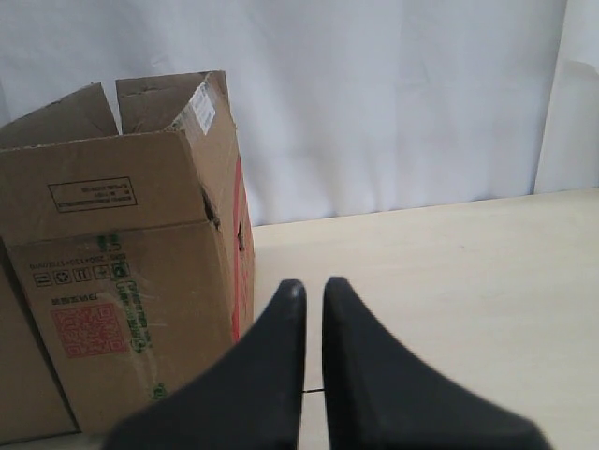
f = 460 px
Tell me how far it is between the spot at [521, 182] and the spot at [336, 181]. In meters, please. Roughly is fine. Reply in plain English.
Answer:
The actual distance between the spot at [521, 182] and the spot at [336, 181] is close to 0.27 m.
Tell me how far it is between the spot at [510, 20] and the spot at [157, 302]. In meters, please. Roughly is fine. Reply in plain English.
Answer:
The actual distance between the spot at [510, 20] and the spot at [157, 302] is close to 0.54 m.
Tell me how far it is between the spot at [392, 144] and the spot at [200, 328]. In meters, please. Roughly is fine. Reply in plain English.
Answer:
The actual distance between the spot at [392, 144] and the spot at [200, 328] is close to 0.42 m.
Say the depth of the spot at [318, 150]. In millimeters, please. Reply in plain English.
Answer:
The camera sees the spot at [318, 150] at a depth of 667 mm.
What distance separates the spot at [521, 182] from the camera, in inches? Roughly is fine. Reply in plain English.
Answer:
The estimated depth of the spot at [521, 182] from the camera is 27 in.
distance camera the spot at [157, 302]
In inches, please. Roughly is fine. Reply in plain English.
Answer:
The camera sees the spot at [157, 302] at a depth of 14 in.
